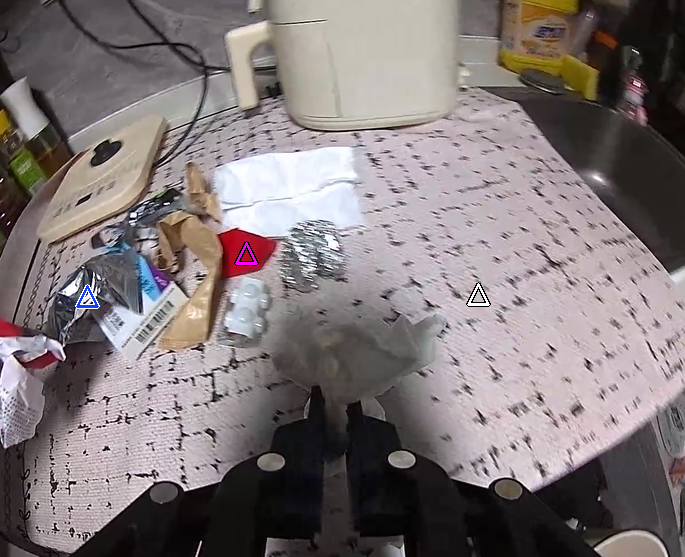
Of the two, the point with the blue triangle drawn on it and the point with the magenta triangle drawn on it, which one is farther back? The point with the magenta triangle drawn on it
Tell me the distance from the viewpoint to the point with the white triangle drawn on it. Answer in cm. 22.7 centimeters
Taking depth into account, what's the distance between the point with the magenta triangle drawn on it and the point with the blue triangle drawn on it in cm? 12.0 centimeters
